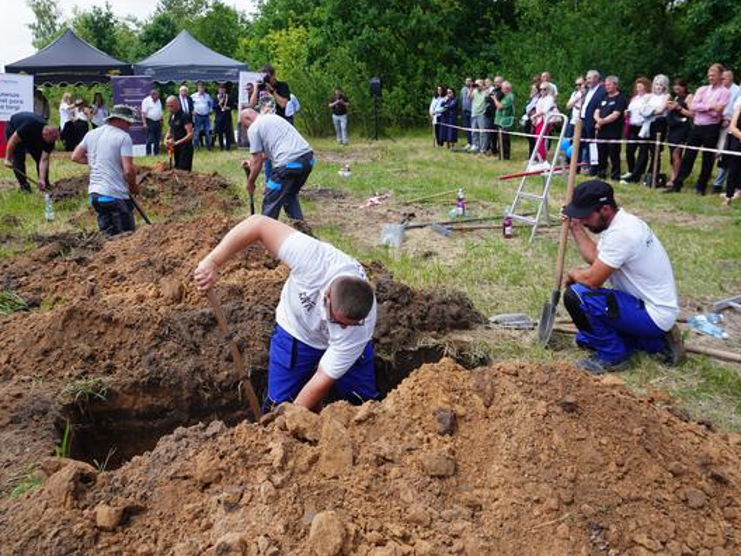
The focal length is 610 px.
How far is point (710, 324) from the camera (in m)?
4.891
